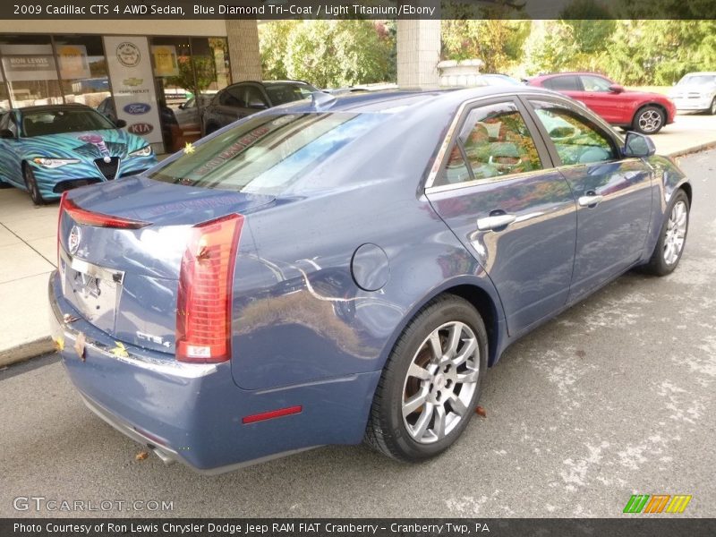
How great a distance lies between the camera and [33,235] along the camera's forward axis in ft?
20.9

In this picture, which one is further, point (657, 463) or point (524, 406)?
point (524, 406)

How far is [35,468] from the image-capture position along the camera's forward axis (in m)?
2.60

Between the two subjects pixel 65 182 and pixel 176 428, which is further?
pixel 65 182

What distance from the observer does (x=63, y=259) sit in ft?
8.25

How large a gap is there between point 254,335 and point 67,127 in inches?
325

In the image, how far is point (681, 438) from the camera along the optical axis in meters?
2.64

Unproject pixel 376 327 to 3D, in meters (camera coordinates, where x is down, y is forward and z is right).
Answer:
(0.22, 2.11, 0.07)

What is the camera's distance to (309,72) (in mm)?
38781

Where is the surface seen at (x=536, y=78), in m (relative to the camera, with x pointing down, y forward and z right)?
(-4.91, 14.33, 4.61)

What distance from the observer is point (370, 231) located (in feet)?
7.08

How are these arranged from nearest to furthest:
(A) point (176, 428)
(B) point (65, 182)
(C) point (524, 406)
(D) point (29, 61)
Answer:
(A) point (176, 428), (C) point (524, 406), (B) point (65, 182), (D) point (29, 61)

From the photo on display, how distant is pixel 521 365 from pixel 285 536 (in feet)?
5.96

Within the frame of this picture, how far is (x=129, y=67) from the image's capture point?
12.8 meters

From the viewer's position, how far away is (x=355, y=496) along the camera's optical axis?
7.76ft

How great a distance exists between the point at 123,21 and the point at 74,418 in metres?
12.1

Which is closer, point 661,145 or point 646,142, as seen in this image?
point 646,142

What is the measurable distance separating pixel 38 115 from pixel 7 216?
2078 millimetres

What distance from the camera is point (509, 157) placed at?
115 inches

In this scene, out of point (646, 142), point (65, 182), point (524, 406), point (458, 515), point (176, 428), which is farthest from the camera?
point (65, 182)

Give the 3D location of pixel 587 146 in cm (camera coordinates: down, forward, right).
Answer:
(-78, 356, 147)

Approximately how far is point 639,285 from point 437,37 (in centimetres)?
989

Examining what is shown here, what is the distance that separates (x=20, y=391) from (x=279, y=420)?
2.14 meters
